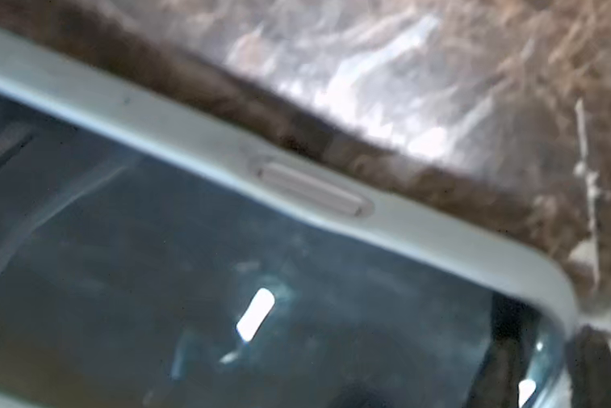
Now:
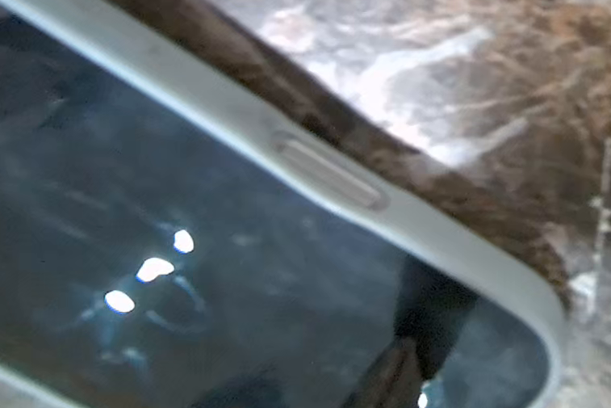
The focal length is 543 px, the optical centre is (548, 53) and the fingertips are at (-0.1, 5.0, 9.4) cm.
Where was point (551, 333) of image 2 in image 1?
[561, 308]
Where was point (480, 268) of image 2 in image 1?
[475, 256]
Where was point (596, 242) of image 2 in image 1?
[589, 209]
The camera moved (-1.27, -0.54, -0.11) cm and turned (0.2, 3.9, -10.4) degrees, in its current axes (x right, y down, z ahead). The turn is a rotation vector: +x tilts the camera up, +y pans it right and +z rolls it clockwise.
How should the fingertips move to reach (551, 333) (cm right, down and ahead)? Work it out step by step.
Match in image 1: (561, 308)
Lens distortion: small
Corrected for the turn = (561, 308) rotated by (-0.2, -3.9, 10.4) degrees = (478, 306)
Disparity in x = 478 − 551 = -73 px
Pixels from centre = 478 − 548 = -70 px
Depth = (focal length × move right − pixels from centre × move ahead) / disparity = (543 × (-1.27) − (-70) × (-0.11)) / (-73) = (-689.61 − 7.7) / (-73) = -697.31 / (-73) = 9.6 cm
Right of the camera ≈ 0.0 cm
Down from the camera ≈ 4.6 cm
Offset = (right, down, depth) − fingertips = (0.0, 4.6, 9.6) − (-0.1, 5.0, 9.4) = (0.1, -0.4, 0.2) cm
Between the fingers? yes
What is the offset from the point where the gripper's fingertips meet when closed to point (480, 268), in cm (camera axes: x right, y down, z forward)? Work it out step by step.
Match in image 1: (475, 256)
Lens distortion: small
Corrected for the turn = (475, 256) rotated by (-0.2, -3.9, 10.4) degrees = (401, 241)
Disparity in x = 401 − 480 = -79 px
Pixels from centre = 401 − 548 = -147 px
Depth = (focal length × move right − pixels from centre × move ahead) / disparity = (543 × (-1.27) − (-147) × (-0.11)) / (-79) = (-689.61 − 16.17) / (-79) = -705.78 / (-79) = 8.9 cm
Right of the camera ≈ -1.1 cm
Down from the camera ≈ 3.3 cm
Offset = (right, down, depth) − fingertips = (-1.1, 3.3, 8.9) − (-0.1, 5.0, 9.4) = (-1.0, -1.7, -0.5) cm
Between the fingers? maybe
